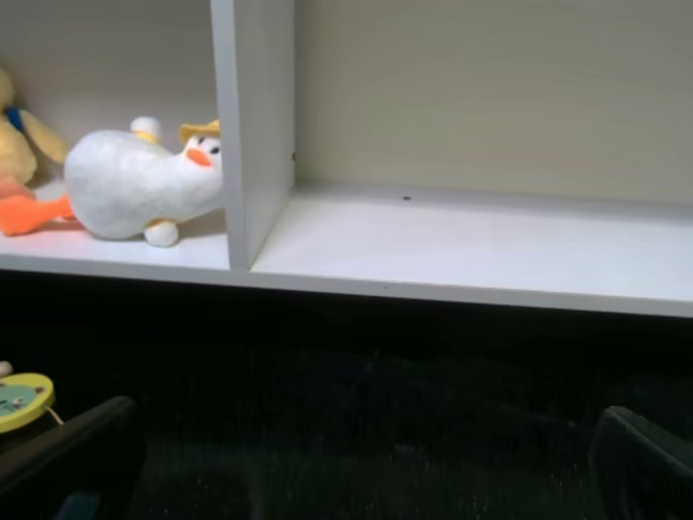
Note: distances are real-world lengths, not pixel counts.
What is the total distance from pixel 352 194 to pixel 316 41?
0.140 meters

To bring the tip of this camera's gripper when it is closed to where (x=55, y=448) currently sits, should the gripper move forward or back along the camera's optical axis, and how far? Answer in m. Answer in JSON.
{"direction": "back", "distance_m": 0.023}

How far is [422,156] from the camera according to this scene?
465 millimetres

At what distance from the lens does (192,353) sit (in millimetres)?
385

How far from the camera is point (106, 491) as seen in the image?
0.284 feet

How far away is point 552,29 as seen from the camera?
0.405 meters

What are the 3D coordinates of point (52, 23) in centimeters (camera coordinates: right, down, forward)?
(-25.2, -20.3, 41.8)

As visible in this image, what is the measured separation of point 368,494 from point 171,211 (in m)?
0.225

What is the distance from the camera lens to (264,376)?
361mm

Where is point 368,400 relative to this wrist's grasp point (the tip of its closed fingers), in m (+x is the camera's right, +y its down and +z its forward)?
(0.011, 0.070, 0.242)

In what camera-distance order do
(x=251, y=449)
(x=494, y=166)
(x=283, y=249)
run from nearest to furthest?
(x=251, y=449), (x=283, y=249), (x=494, y=166)

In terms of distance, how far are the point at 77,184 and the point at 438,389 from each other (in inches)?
11.43

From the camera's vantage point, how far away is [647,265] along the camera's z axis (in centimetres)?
34.5

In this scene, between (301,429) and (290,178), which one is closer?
(301,429)

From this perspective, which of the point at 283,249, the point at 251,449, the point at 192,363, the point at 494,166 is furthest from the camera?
the point at 494,166

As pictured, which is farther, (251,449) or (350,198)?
(350,198)

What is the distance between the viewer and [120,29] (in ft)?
1.366

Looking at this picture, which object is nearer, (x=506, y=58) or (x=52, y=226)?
(x=52, y=226)

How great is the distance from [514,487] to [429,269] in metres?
0.146

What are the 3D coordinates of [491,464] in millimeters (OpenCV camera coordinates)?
(92, 129, 292)

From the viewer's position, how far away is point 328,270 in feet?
1.048

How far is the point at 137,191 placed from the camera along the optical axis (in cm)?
32.1

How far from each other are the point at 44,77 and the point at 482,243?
0.415 metres

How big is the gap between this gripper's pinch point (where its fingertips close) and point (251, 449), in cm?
23.0

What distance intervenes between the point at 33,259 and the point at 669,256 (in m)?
0.466

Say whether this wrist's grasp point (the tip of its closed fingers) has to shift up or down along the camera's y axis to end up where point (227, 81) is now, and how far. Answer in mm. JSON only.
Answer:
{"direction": "up", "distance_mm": 130}

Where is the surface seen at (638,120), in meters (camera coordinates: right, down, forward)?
(0.276, -0.131, 0.431)
